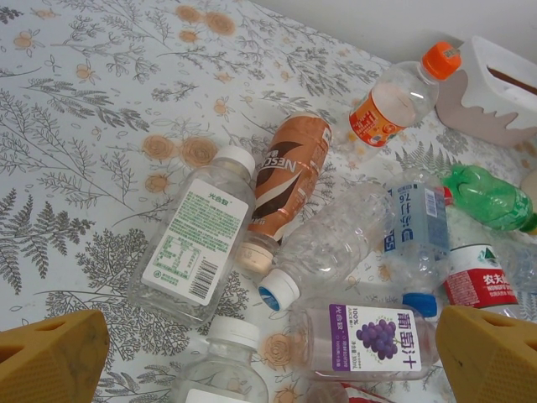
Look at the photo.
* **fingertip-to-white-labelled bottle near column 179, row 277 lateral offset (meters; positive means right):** -0.066
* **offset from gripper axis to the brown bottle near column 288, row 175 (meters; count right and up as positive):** 0.017, -0.037
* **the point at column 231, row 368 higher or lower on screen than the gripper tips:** lower
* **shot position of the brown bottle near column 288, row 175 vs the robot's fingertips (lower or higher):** higher
